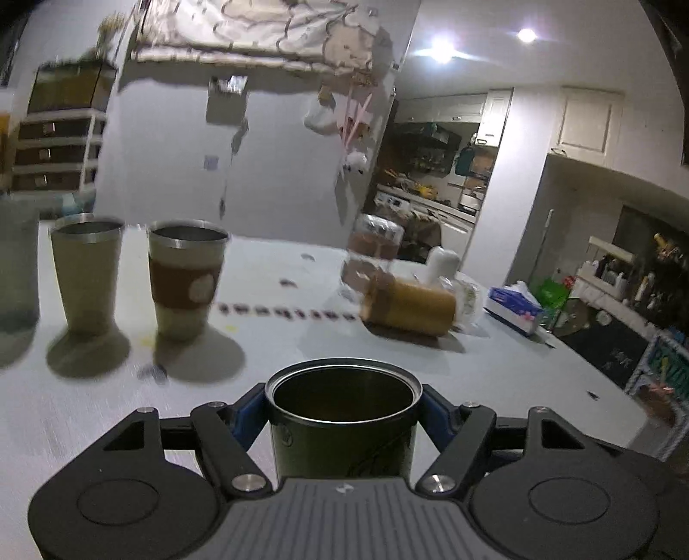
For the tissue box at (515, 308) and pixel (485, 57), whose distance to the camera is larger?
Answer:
That would be pixel (485, 57).
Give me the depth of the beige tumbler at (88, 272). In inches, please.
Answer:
I'd say 8.5 inches.
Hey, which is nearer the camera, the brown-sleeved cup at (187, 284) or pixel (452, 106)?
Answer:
That would be the brown-sleeved cup at (187, 284).
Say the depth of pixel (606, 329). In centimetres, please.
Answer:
Close to 121.5 centimetres.
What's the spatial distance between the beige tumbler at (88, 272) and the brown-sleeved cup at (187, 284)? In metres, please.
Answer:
0.097 metres
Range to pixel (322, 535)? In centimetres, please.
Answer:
Maybe 4.6 centimetres.
